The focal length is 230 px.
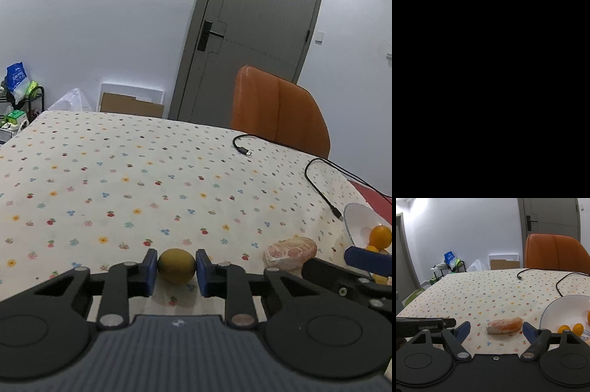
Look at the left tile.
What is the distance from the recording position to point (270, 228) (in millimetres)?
245

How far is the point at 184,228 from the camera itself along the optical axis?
21.2 cm

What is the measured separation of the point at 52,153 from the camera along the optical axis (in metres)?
0.25

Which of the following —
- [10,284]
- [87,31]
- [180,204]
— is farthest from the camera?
[87,31]

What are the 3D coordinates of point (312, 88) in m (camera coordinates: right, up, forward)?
(0.846, 0.761, 1.314)

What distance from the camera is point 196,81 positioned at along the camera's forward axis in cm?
145.5

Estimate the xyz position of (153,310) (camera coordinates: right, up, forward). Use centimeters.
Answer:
(-2.9, -8.0, 14.0)

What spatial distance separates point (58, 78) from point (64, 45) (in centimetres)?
26.2

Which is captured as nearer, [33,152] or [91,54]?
[33,152]

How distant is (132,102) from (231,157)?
132.0cm

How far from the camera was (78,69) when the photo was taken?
4.160ft

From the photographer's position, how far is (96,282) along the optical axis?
87 millimetres

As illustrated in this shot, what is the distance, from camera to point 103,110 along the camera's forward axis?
56.40 inches

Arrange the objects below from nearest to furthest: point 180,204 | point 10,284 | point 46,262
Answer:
point 10,284
point 46,262
point 180,204

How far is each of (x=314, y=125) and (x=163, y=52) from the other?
115.4cm

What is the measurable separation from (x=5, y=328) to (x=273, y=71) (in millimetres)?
1833

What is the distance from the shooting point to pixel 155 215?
216mm

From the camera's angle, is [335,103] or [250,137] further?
[335,103]

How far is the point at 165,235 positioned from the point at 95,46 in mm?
1606

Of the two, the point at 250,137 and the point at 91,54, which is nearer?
the point at 250,137

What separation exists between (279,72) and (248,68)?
120.7cm

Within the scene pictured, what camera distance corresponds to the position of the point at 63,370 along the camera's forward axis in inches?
1.30

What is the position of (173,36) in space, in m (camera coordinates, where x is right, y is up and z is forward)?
(-0.128, 1.089, 1.244)
